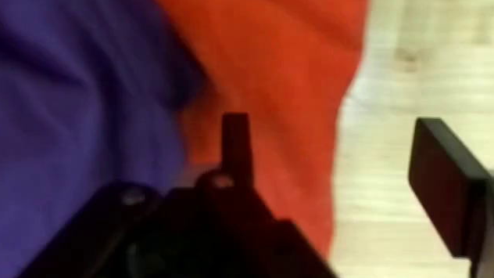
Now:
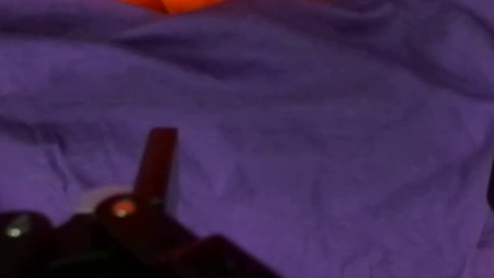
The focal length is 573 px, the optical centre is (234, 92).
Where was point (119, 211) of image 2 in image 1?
on the gripper
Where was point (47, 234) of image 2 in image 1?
on the gripper
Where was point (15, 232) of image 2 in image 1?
on the gripper
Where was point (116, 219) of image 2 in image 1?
on the gripper
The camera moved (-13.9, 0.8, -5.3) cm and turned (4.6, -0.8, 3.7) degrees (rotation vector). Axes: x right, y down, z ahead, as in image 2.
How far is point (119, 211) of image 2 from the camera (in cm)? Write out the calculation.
In image 1: it moves with the camera, so can't triangulate
Estimated depth ≈ 11.1 cm
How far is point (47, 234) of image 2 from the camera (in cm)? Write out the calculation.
In image 1: it moves with the camera, so can't triangulate
Estimated depth ≈ 10.4 cm
